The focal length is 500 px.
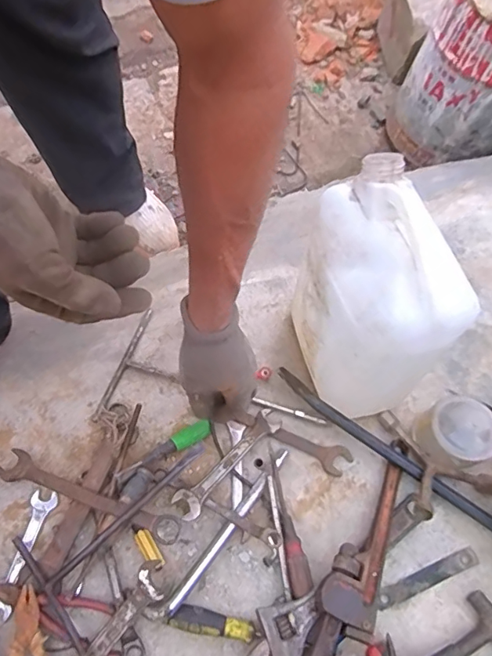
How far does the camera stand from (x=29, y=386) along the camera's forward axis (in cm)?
68.2

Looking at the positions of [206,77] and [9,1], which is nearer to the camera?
[206,77]

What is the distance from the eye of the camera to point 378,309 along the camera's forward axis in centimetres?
48.7

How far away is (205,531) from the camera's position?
0.591 m

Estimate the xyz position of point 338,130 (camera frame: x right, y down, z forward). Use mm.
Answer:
(219, -476, 1270)

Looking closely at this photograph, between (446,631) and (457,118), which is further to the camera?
(457,118)

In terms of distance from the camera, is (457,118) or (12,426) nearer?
(12,426)

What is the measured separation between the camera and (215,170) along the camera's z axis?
15.41 inches

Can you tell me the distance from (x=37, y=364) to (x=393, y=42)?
3.957 feet

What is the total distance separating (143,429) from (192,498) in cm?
12.3

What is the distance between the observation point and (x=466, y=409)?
627 mm

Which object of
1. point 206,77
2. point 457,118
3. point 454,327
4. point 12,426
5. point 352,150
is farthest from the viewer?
point 352,150

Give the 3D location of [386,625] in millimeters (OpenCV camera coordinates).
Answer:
(156, 332, 552)

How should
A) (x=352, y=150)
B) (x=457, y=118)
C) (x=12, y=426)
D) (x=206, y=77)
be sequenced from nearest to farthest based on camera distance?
(x=206, y=77) → (x=12, y=426) → (x=457, y=118) → (x=352, y=150)

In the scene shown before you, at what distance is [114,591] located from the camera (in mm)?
539

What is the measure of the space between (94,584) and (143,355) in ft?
1.002

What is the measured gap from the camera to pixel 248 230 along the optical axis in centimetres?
42.7

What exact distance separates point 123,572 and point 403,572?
32.9cm

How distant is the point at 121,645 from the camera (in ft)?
1.729

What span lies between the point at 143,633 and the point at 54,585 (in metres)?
0.113

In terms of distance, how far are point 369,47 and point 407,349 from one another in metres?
1.156

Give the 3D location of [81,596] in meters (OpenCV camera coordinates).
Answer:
(-0.187, 0.306, 0.535)

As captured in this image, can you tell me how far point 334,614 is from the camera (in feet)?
1.661
